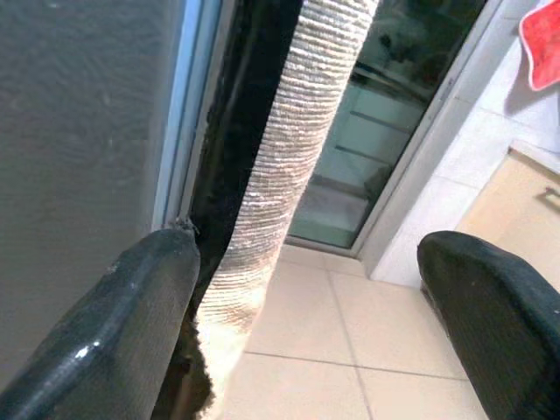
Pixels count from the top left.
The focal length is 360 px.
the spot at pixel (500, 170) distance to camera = 1098 mm.
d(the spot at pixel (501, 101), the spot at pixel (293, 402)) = 996 mm.
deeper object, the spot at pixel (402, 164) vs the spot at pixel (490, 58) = The spot at pixel (402, 164).
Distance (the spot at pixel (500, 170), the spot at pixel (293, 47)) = 1229 mm.
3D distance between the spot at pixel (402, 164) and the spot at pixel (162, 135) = 1189 mm.
